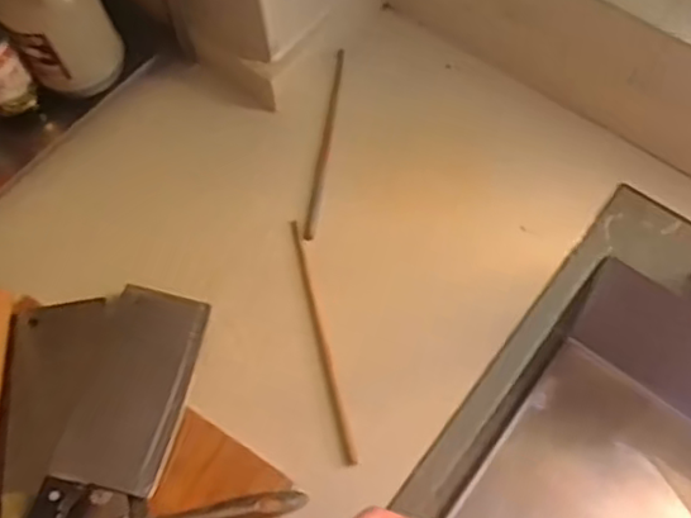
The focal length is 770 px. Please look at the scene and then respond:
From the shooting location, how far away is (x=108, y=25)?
0.750 m

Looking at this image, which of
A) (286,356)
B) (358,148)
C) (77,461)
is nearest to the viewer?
(77,461)

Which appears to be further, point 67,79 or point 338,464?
point 67,79

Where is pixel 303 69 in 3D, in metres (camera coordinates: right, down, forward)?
(-0.044, -0.199, 0.795)

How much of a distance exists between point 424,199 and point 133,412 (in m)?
0.336

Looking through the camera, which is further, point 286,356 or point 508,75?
point 508,75

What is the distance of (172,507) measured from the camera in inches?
24.79

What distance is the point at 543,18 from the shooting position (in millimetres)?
740

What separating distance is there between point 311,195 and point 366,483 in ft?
0.905

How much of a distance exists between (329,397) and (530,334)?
0.187 metres

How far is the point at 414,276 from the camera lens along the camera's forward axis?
746 millimetres

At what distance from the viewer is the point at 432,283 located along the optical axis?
743 mm

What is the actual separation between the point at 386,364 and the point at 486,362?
0.091 meters

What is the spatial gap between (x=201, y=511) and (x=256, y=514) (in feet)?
0.142

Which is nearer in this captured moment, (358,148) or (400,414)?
(400,414)

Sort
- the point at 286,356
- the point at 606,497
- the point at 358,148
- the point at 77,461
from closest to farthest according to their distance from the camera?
1. the point at 77,461
2. the point at 286,356
3. the point at 358,148
4. the point at 606,497

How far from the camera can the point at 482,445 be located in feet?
2.682

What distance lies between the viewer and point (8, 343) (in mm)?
676

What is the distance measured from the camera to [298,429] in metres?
0.668

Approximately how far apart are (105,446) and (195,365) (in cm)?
9.7

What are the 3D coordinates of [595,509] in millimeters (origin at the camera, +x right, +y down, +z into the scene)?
(272, 270, 864)

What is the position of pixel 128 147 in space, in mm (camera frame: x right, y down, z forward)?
(-219, -114, 777)

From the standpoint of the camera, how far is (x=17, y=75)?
0.728 meters
